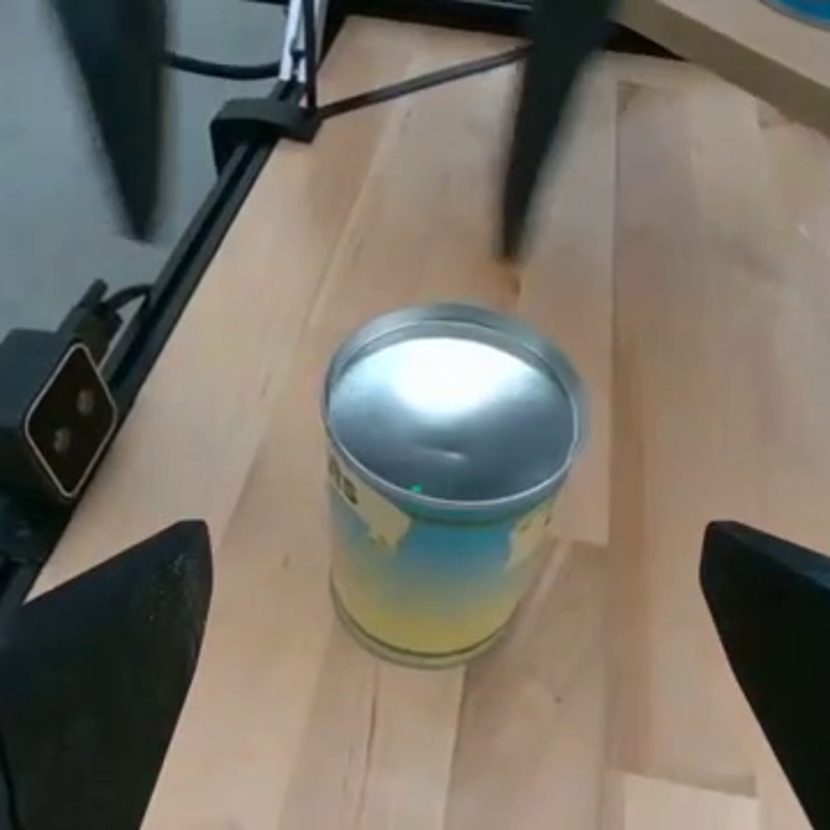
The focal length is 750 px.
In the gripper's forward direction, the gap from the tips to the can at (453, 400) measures 8 cm.
